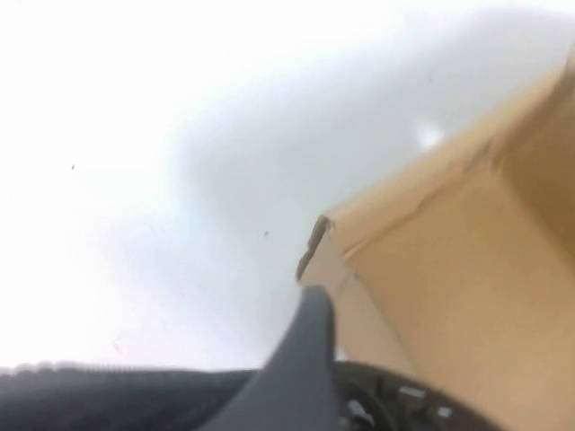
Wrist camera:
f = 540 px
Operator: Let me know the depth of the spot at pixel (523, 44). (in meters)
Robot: 0.533 meters.
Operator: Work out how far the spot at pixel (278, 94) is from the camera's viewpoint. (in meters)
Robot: 0.496 meters.
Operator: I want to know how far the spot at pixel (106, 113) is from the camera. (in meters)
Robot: 0.479 meters.
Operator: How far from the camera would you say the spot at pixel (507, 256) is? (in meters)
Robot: 0.448 meters.
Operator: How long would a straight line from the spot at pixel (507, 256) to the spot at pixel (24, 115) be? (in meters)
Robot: 0.427 meters.
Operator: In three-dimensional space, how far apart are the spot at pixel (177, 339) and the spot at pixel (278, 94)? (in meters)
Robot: 0.236 meters.
